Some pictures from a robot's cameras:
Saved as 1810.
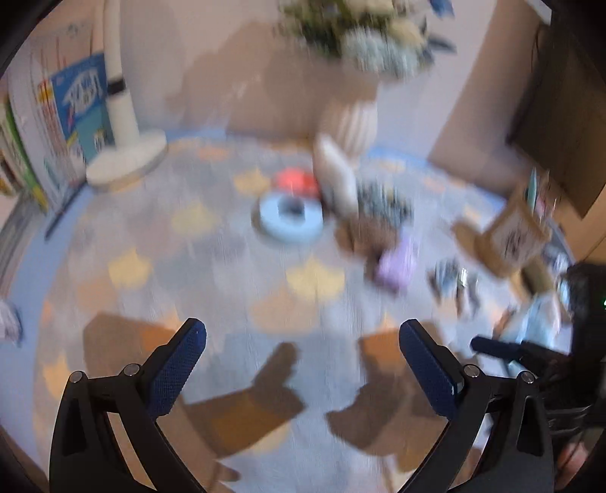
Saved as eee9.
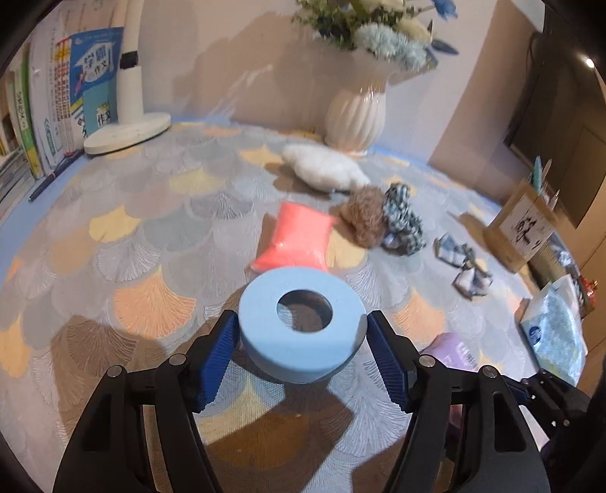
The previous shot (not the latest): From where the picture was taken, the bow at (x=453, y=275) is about 235 millimeters away.
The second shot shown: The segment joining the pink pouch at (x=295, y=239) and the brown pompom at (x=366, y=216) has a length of 66 millimeters.
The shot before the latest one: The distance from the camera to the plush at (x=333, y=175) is 213 millimeters.
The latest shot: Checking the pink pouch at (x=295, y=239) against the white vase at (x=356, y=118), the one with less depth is the pink pouch.
